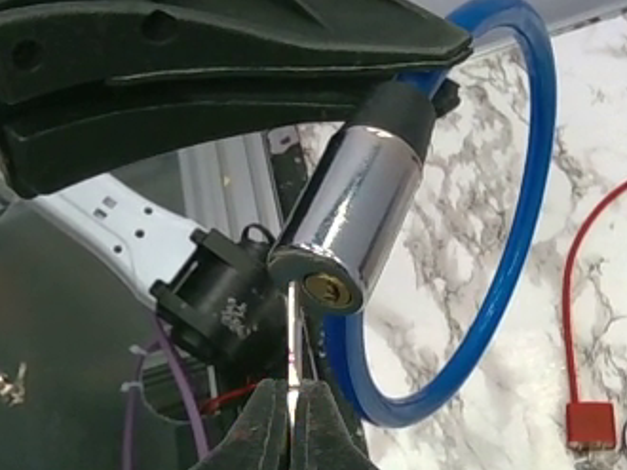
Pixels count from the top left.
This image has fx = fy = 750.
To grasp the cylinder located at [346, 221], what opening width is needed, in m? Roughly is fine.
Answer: Roughly 0.02 m
